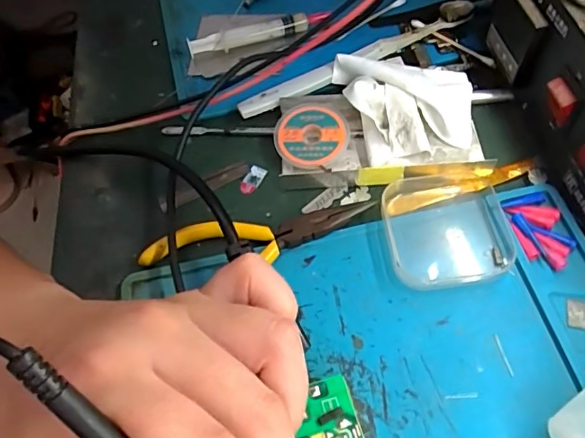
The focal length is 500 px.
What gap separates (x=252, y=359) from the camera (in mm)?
173

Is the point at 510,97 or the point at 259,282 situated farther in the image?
the point at 510,97

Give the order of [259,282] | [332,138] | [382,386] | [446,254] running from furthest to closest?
1. [332,138]
2. [446,254]
3. [382,386]
4. [259,282]

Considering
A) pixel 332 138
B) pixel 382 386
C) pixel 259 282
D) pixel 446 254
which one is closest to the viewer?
pixel 259 282

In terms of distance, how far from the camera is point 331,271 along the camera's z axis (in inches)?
10.71

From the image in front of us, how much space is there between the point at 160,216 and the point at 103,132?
7.5 cm

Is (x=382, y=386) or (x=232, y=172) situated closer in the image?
(x=382, y=386)

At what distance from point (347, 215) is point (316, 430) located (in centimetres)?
11.4

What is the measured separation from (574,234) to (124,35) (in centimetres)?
34.6

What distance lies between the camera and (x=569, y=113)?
251 mm

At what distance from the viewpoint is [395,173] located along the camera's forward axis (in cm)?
28.6

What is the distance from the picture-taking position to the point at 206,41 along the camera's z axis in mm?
356

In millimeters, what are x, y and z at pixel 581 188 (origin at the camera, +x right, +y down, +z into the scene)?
(154, -16, 258)

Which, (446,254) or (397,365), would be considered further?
(446,254)

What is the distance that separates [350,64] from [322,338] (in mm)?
176

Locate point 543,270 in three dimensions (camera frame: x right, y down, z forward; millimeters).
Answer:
(132, 27, 259)

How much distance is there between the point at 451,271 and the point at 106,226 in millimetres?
197

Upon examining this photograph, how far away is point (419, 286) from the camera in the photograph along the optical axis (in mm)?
262

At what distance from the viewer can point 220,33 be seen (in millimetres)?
354

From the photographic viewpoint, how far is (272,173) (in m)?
0.309

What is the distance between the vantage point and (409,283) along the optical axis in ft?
0.864

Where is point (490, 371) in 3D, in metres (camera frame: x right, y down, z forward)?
(0.094, 0.072, 0.238)
